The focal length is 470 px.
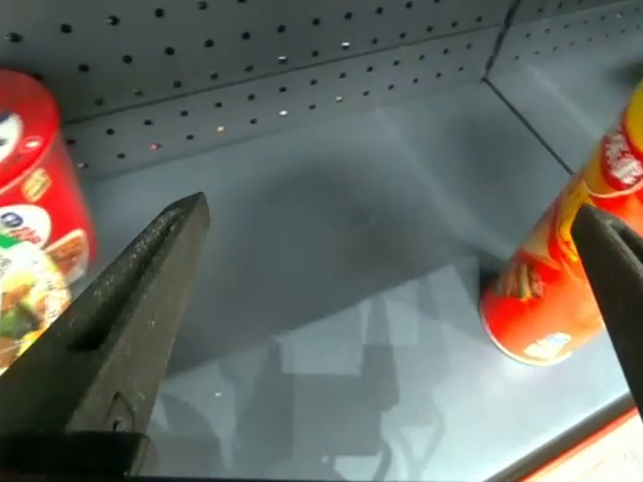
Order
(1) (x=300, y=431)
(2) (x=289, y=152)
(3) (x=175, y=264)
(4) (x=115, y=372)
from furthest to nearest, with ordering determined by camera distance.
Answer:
1. (2) (x=289, y=152)
2. (1) (x=300, y=431)
3. (3) (x=175, y=264)
4. (4) (x=115, y=372)

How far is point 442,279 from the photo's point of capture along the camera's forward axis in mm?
325

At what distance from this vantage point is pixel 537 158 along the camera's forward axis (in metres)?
0.393

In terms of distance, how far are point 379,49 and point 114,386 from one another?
1.123 ft

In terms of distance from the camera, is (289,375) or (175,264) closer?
(175,264)

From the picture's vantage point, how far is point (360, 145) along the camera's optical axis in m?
0.385

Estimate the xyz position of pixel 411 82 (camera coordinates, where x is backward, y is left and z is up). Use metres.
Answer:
(-0.408, -0.080, 0.140)

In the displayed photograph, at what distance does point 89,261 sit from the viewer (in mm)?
304

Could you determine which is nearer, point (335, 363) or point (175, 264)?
point (175, 264)

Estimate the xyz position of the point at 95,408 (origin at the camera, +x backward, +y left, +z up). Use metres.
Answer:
(-0.073, 0.034, -0.025)

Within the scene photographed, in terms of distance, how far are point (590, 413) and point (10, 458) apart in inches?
12.36

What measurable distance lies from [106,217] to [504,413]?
0.292 m

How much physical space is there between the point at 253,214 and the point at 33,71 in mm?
153

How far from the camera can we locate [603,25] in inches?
17.73

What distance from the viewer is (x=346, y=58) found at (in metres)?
0.357

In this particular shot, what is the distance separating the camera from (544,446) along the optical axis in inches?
10.56

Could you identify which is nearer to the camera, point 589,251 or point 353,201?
point 589,251

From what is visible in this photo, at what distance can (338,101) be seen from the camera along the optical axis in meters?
0.392

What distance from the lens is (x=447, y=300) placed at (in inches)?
12.48

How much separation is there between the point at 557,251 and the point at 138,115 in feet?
0.899

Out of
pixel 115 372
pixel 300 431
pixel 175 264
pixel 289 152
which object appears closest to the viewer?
pixel 115 372

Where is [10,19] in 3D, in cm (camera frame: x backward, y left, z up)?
(-24.7, 15.7, 11.2)

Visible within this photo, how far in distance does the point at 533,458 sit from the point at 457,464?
0.153 ft
